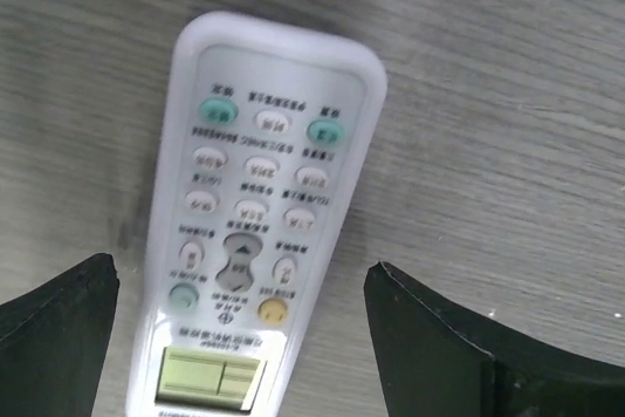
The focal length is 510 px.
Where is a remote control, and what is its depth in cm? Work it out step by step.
Pixel: (254, 225)
Edge pixels: (151, 216), (332, 252)
Span in the image = √((332 - 151)² + (252 - 216)²) = 185 px
Physical span ≈ 4.8 cm
Distance = focal length × physical span / span in the image = 510 × 4.8 / 185 = 13.2 cm
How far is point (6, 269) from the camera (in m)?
0.159
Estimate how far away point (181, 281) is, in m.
0.137
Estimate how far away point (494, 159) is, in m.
0.146
